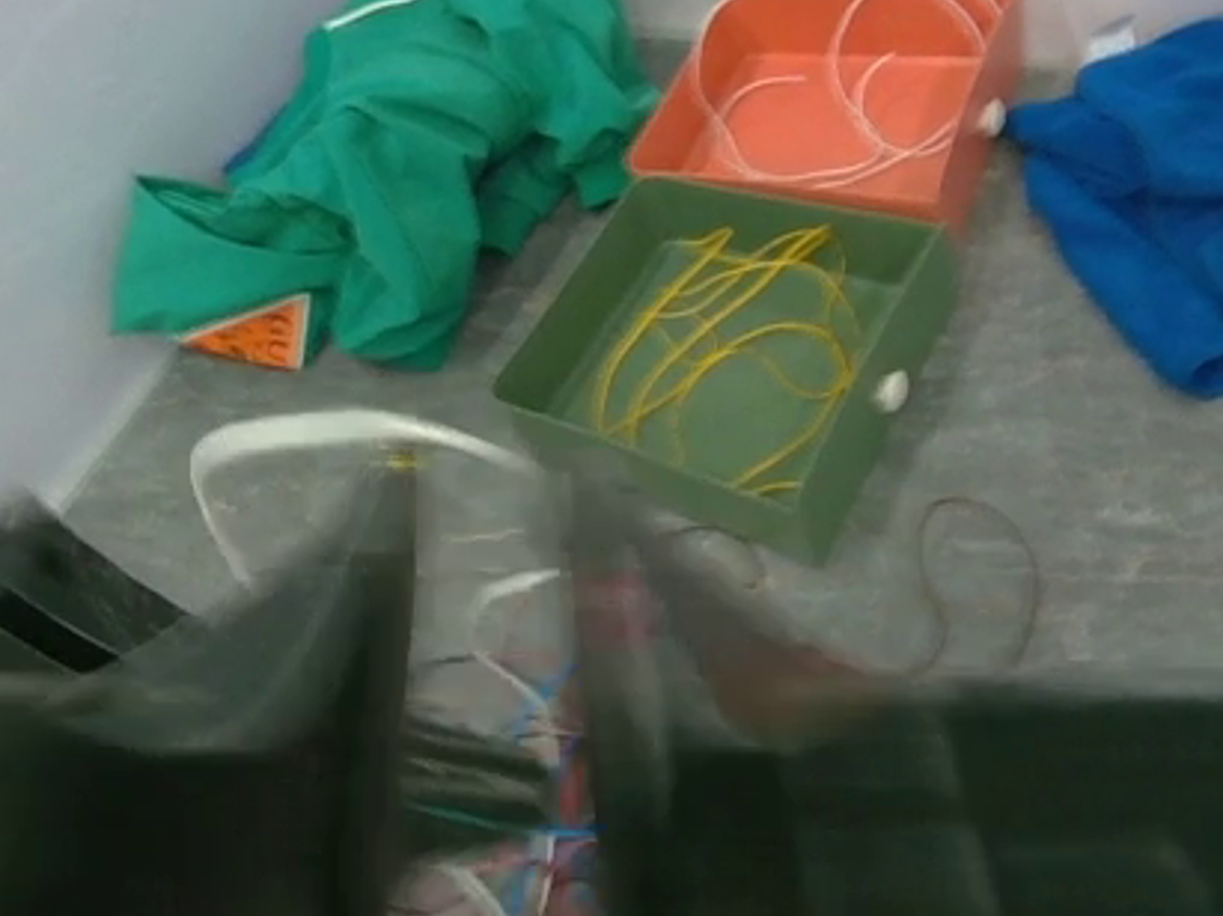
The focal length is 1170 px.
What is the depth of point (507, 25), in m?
0.758
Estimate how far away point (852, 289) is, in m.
0.676
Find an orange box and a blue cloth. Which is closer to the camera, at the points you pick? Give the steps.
Orange box: at (932, 90), depth ≈ 75.5 cm
Blue cloth: at (1156, 171), depth ≈ 60.7 cm
Compare the depths: 60.7 < 75.5
Answer: blue cloth
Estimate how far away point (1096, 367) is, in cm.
59.1
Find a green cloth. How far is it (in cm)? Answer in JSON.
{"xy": [447, 114], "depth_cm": 73.0}
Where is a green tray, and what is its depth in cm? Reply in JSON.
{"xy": [840, 456], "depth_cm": 56.1}
